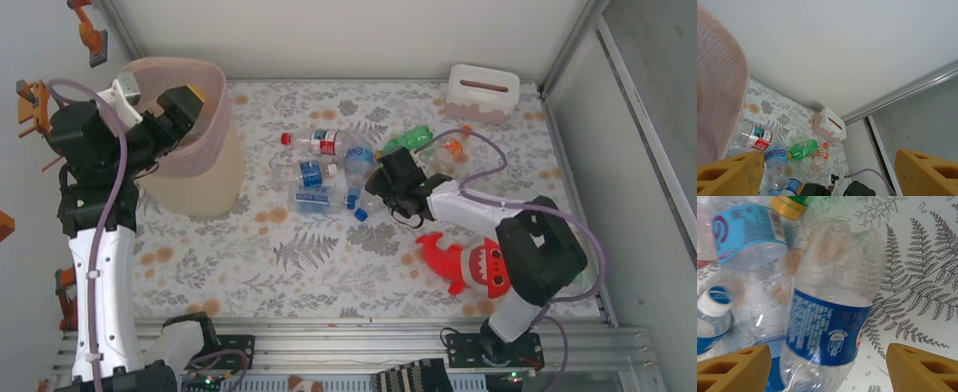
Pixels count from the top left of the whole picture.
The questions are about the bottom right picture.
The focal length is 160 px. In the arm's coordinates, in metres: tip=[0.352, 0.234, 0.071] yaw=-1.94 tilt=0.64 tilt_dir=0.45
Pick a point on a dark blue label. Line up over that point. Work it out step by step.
Dark blue label: at (829, 318)
Going straight down, the gripper lands at: (832, 350)
Error right in the image ≈ 0.000 m
Error up in the image ≈ 0.019 m
Image right, in the arm's axes = (cos(yaw), sin(yaw)) = (cos(-1.94), sin(-1.94)) = (-0.361, -0.933)
Image up, in the arm's axes = (-sin(yaw), cos(yaw)) = (0.933, -0.361)
Move = error right * image right + error up * image up = 0.000 * (-0.361, -0.933) + 0.019 * (0.933, -0.361) = (0.018, -0.007) m
New position = tip + move = (0.352, 0.234) + (0.018, -0.007) = (0.370, 0.227) m
Length of the move = sqrt(0.018^2 + (-0.007)^2) = 0.019 m
Lined up before the move (within 0.02 m)? 0.019 < 0.02, so yes
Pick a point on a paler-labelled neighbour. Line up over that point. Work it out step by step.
Paler-labelled neighbour: at (750, 257)
Going straight down, the gripper lands at: (832, 350)
Error right in the image ≈ -0.088 m
Error up in the image ≈ 0.065 m
Image right, in the arm's axes = (cos(yaw), sin(yaw)) = (cos(-1.94), sin(-1.94)) = (-0.361, -0.933)
Image up, in the arm's axes = (-sin(yaw), cos(yaw)) = (0.933, -0.361)
Move = error right * image right + error up * image up = -0.088 * (-0.361, -0.933) + 0.065 * (0.933, -0.361) = (0.092, 0.059) m
New position = tip + move = (0.352, 0.234) + (0.092, 0.059) = (0.444, 0.293) m
Length of the move = sqrt(0.092^2 + 0.059^2) = 0.109 m
Lined up before the move (within 0.02 m)? 0.109 >= 0.02, so no
